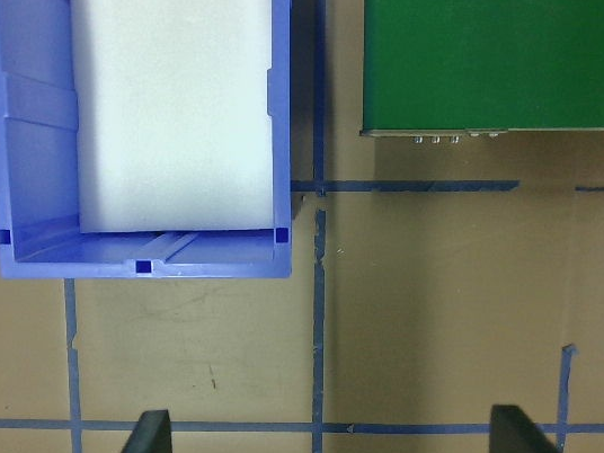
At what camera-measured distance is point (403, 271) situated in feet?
1.62

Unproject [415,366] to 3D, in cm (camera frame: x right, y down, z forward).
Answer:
(10.9, 13.5, 50.5)

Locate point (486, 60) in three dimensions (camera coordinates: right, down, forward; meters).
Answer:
(0.141, -0.127, 0.404)

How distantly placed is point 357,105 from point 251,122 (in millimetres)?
101

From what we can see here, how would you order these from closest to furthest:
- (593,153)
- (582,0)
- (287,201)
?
(287,201)
(582,0)
(593,153)

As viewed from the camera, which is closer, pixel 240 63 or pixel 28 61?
pixel 28 61

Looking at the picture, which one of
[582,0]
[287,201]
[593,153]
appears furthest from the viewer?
[593,153]

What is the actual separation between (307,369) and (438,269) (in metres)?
0.16

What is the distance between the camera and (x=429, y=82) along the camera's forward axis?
0.41 meters

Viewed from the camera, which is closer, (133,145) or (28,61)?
(28,61)

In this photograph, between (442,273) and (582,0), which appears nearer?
(582,0)

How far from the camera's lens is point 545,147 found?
0.48 metres

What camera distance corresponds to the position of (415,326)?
50.0cm

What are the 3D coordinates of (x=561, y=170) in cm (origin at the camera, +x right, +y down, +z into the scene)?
(23.7, -5.1, 48.3)

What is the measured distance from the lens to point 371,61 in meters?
0.41

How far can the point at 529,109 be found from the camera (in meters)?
0.41

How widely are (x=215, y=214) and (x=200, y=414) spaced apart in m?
0.21

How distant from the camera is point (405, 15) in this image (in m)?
0.40

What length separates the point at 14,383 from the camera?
20.00 inches

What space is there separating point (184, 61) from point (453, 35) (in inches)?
8.59

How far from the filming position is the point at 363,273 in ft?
1.62

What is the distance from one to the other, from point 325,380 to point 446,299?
141 mm

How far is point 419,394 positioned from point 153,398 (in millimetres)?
261
